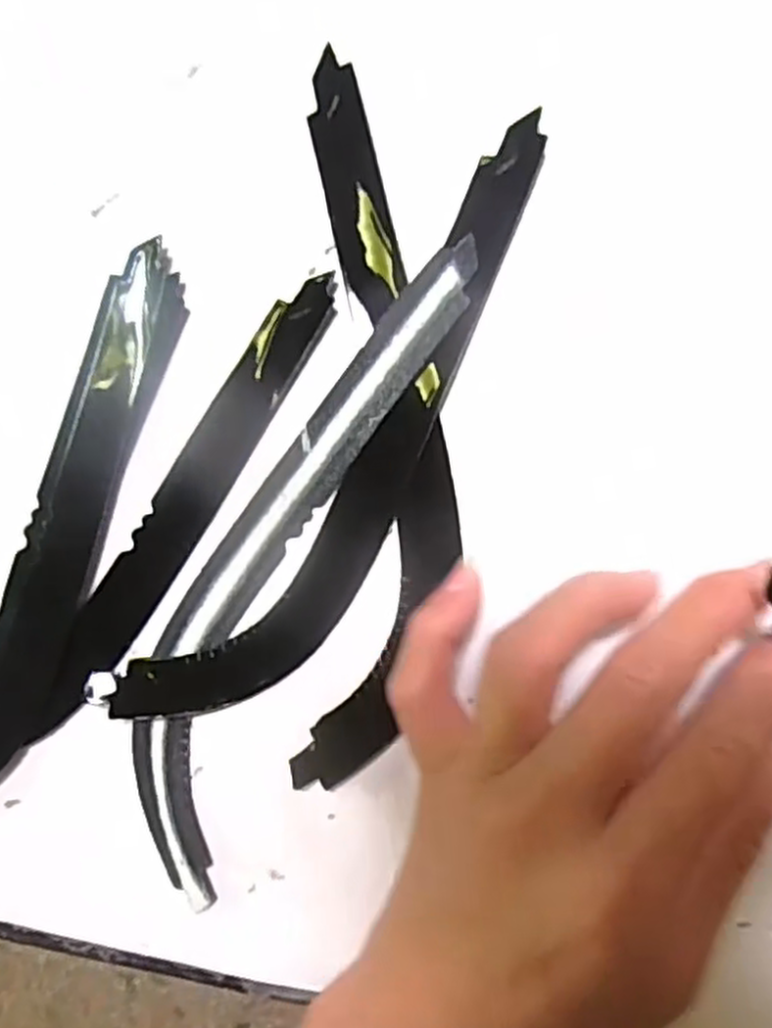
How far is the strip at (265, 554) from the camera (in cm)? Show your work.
Edges: (470, 241), (191, 907)
Real size ~ 21.2 cm
Size in the image = sqrt((470 - 191)**2 + (907 - 241)**2) = 722 px
Focal length ~ 770 px
Depth = focal length * real size / size in the image = 770 * 21.2 / 722 = 22.6 cm
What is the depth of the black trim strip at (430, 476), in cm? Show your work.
Edges: (352, 65), (328, 790)
Real size ~ 20.7 cm
Size in the image = sqrt((352 - 328)**2 + (790 - 65)**2) = 725 px
Depth = focal length * real size / size in the image = 770 * 20.7 / 725 = 22.0 cm
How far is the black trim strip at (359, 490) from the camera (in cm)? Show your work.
Edges: (537, 111), (112, 719)
Real size ~ 21.2 cm
Size in the image = sqrt((537 - 112)**2 + (719 - 111)**2) = 742 px
Depth = focal length * real size / size in the image = 770 * 21.2 / 742 = 22.0 cm
